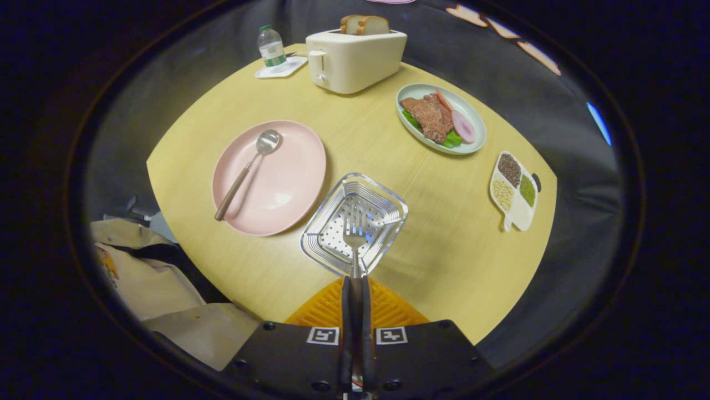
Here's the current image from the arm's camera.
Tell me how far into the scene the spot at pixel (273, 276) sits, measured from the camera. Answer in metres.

0.248 metres or so.

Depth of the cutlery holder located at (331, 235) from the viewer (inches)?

Its depth is about 9.9 inches.

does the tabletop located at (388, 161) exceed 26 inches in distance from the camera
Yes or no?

No.

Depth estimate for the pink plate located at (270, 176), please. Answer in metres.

Looks like 0.271 metres.

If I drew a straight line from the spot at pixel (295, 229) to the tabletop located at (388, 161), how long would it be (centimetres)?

Roughly 19.1 centimetres.

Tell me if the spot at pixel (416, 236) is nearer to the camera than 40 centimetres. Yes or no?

Yes.

